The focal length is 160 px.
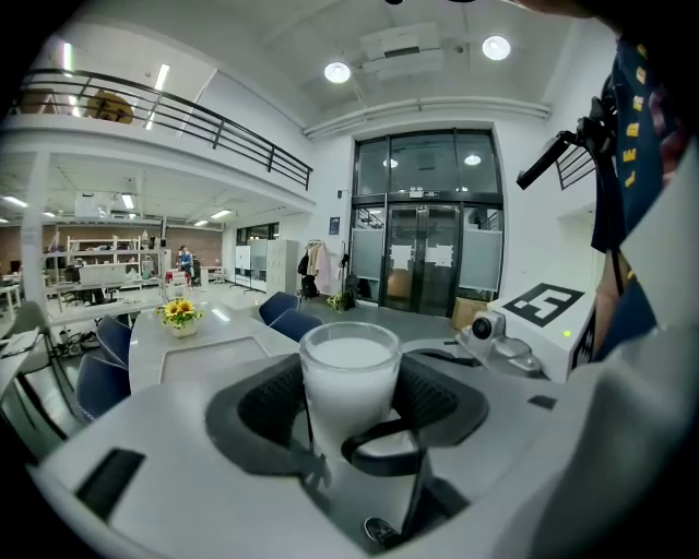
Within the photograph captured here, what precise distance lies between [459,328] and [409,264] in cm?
172.5

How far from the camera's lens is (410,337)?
2.48 meters

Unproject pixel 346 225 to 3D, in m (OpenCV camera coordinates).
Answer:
(-0.065, -1.298, 4.052)

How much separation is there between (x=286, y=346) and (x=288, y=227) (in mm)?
4792

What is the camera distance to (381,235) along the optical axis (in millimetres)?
3891

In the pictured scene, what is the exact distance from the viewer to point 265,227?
18.475 ft

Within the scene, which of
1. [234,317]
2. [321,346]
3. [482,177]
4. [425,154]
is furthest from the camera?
[425,154]

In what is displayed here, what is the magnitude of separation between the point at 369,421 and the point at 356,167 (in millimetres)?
5085

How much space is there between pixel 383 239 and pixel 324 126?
362.0 cm

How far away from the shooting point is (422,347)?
13.4 centimetres

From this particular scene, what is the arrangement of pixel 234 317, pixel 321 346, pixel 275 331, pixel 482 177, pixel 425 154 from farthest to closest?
pixel 425 154 → pixel 482 177 → pixel 234 317 → pixel 275 331 → pixel 321 346

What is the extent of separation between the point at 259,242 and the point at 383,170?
4.65m

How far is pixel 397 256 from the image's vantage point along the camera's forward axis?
3.78 meters

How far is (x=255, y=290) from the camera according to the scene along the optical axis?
18.215 ft

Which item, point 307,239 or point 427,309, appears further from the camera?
point 307,239

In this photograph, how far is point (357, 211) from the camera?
415.9 cm

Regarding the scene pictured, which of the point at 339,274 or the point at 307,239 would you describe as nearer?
the point at 339,274

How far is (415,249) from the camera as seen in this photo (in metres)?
3.58

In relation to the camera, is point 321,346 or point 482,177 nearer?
point 321,346

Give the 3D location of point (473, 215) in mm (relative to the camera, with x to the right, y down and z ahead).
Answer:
(2738, -1354, 3022)

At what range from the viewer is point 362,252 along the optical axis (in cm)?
413.4

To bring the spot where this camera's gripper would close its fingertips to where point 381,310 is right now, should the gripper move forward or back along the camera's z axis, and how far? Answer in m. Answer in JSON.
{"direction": "forward", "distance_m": 3.638}

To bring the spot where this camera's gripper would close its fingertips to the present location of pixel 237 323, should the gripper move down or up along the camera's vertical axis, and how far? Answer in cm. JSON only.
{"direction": "down", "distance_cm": 21.8}

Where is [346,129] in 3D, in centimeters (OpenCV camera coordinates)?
(-7.0, -403.3, 362.0)

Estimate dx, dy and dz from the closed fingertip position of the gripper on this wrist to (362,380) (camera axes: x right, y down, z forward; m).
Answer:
(-0.002, -0.007, -0.044)

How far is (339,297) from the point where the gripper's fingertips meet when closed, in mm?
3592

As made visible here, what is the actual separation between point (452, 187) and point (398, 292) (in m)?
2.76
